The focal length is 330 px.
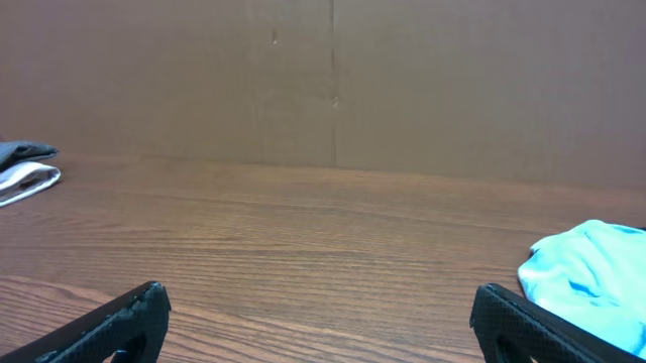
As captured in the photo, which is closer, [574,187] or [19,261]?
[19,261]

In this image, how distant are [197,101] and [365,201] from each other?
37.9cm

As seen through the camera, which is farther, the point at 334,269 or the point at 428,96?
the point at 428,96

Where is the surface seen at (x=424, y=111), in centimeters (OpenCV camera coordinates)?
(17.7, -11.7, 55.5)

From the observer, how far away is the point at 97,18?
0.597m

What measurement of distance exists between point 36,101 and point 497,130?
3.079 ft

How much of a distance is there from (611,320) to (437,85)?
38.2 cm

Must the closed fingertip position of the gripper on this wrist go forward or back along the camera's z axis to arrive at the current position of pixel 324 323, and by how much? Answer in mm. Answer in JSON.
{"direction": "forward", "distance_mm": 217}

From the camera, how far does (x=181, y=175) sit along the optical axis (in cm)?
62.3

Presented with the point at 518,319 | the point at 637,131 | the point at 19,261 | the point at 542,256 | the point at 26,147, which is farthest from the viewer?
the point at 26,147

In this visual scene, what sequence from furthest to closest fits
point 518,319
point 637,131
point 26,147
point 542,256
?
1. point 26,147
2. point 637,131
3. point 542,256
4. point 518,319

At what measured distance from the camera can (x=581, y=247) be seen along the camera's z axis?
37.1cm

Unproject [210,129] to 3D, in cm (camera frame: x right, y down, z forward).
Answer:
(-21.9, -10.1, 65.5)

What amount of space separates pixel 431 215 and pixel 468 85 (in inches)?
8.71

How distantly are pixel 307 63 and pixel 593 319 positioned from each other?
19.46 inches

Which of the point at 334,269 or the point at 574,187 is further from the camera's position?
the point at 574,187

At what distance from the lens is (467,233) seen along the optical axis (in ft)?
1.430

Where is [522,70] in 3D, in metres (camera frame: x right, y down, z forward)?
(0.310, -0.169, 0.497)

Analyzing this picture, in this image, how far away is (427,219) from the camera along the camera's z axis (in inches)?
18.45

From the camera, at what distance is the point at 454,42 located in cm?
49.9

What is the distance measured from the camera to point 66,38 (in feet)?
2.063

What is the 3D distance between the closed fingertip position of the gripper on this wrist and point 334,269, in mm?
293

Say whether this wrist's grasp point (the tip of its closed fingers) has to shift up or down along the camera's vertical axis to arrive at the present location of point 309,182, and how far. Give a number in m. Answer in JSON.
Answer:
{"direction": "up", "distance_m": 0.032}

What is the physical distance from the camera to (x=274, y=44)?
55.6 cm

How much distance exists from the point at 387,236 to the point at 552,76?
35.7cm

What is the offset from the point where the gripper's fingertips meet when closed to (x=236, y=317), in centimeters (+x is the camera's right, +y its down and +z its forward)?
(-8.2, 10.0, 22.6)

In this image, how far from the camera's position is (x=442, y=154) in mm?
581
